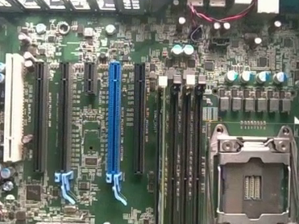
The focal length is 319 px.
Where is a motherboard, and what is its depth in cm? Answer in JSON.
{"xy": [89, 142], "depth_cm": 26.6}
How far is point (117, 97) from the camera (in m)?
0.26
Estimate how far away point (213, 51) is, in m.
0.27
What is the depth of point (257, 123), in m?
0.27
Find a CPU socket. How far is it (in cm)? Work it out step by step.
Pixel: (251, 184)
Opposite edges: (206, 186), (291, 186)
Size in pixels = 291 − 206 = 85 px
Physical size ≈ 7.2 cm
Distance = focal length × physical size / size in pixels = 319 × 7.2 / 85 = 27.0 cm
